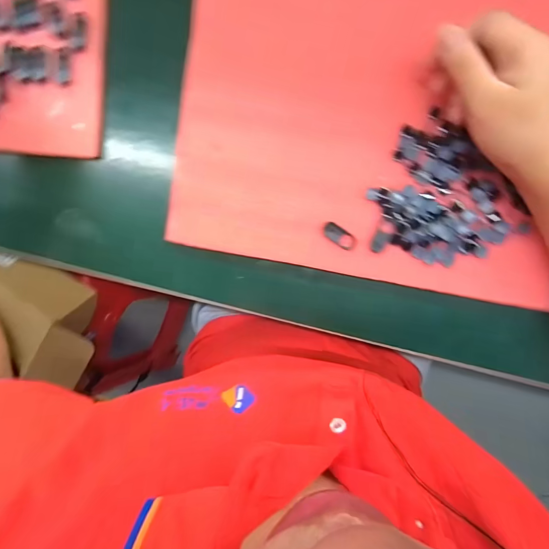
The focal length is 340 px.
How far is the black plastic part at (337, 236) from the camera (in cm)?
29.7
